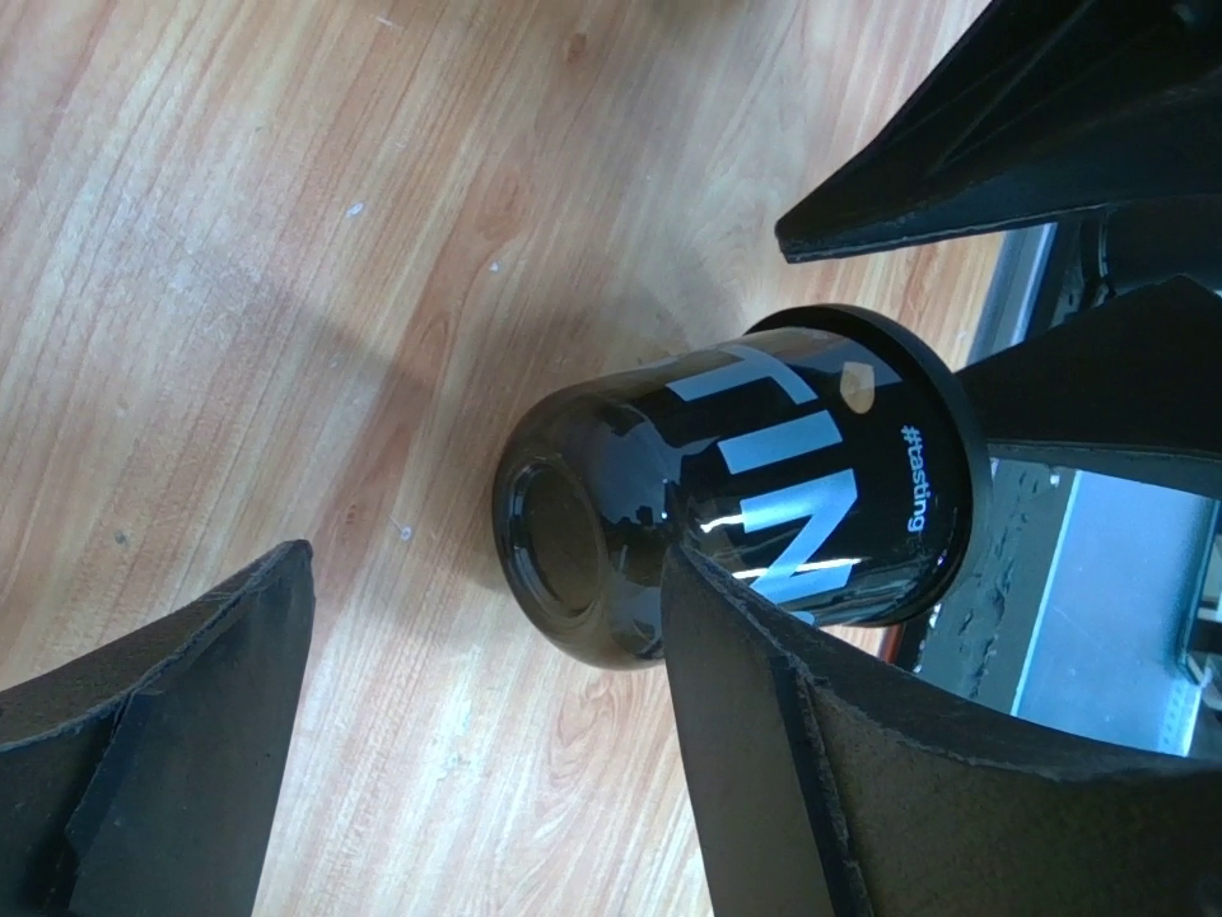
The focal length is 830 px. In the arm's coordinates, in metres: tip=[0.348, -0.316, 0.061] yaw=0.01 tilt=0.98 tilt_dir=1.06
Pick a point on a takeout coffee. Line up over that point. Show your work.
Takeout coffee: at (755, 501)
Spot straight below the gripper: (355, 534)
Gap right in the image ≈ 0.056 m
Gap up in the image ≈ 0.010 m
Image right, in the arm's axes = (cos(yaw), sin(yaw)) = (cos(0.01), sin(0.01)) = (1.000, 0.010)
Image up, in the arm's axes = (-sin(yaw), cos(yaw)) = (-0.010, 1.000)
Move = gap right × image right + gap up × image up = 0.056 × (1.000, 0.010) + 0.010 × (-0.010, 1.000) = (0.056, 0.011) m
Goal = tip + move = (0.348, -0.316) + (0.056, 0.011) = (0.404, -0.305) m
Distance to move = √(0.056² + 0.011²) = 0.057 m
Lined up to begin with (within 0.02 m)? 0.057 ≥ 0.02, so no
